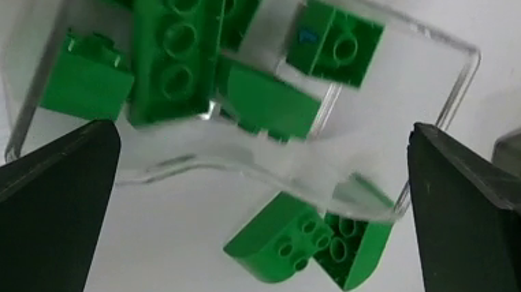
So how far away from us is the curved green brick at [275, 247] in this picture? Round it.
26 cm.

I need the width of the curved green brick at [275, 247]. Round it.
4 cm.

